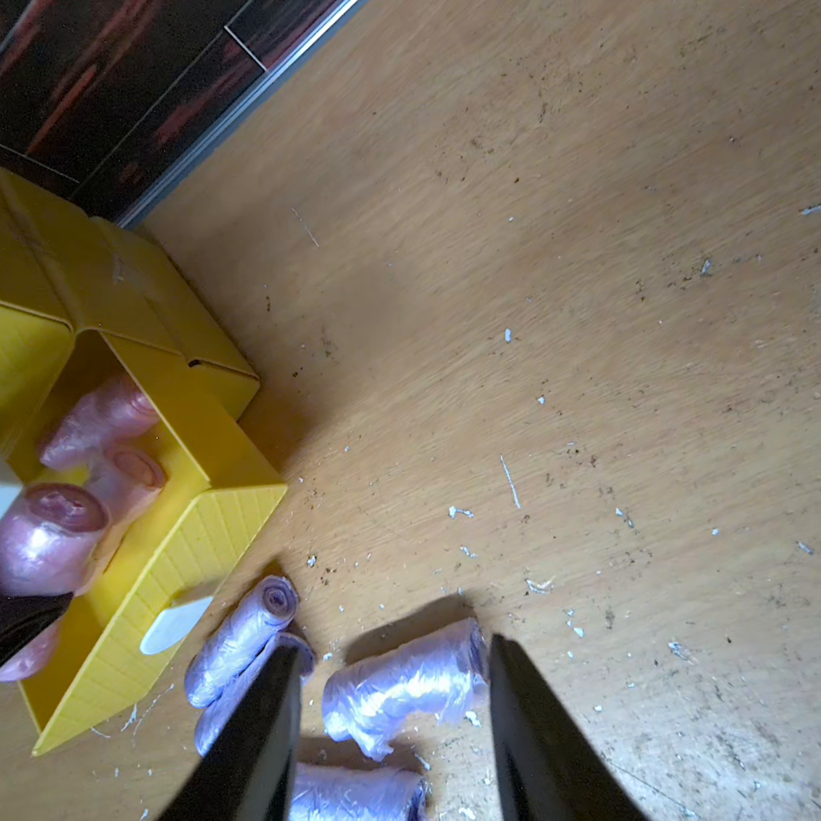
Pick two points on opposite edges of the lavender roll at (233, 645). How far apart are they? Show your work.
Physical span ≈ 10.7 cm
Endpoints: (186, 695), (291, 584)
Apparent span = √((291 - 186)² + (695 - 584)²) = 153 px
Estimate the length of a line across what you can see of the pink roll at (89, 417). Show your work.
Physical span ≈ 3.4 cm
Endpoints: (80, 399), (104, 447)
Apparent span = √((104 - 80)² + (447 - 399)²) = 54 px
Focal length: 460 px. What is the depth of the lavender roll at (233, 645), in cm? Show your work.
Depth = focal length × physical span / apparent span = 460 × 10.7 / 153 = 32.2 cm
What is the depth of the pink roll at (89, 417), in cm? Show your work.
Depth = focal length × physical span / apparent span = 460 × 3.4 / 54 = 29.0 cm
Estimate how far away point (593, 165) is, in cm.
28.5
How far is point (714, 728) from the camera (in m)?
0.224
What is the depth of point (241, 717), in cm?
7.5
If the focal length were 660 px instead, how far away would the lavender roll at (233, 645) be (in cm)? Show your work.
Depth = focal length × physical span / apparent span = 660 × 10.7 / 153 = 46.2 cm
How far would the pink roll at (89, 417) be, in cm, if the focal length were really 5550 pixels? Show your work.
Depth = focal length × physical span / apparent span = 5550 × 3.4 / 54 = 349.4 cm
